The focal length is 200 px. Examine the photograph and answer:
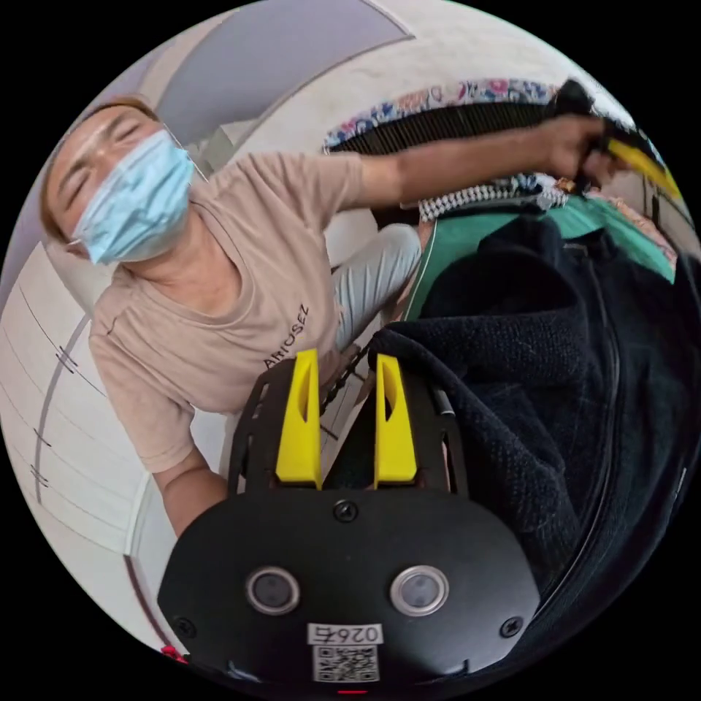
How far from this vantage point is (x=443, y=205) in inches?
20.35

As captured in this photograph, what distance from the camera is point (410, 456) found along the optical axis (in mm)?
64

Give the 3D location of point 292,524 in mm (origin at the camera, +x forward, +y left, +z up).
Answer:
(41, 15, -43)

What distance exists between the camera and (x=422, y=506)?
4.5 cm

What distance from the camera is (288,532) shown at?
0.130 feet

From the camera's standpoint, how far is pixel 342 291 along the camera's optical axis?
51.3 centimetres

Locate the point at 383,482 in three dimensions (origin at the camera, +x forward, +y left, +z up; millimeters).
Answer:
(60, -11, -41)

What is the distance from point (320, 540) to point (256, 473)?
0.106 feet

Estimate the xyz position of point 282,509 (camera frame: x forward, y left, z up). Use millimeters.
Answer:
(44, 18, -41)

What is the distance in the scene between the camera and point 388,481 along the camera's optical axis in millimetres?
60

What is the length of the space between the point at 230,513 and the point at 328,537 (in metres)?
0.03

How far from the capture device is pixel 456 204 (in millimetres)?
493

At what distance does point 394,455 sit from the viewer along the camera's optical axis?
65 millimetres

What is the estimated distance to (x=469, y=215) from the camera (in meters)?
0.49
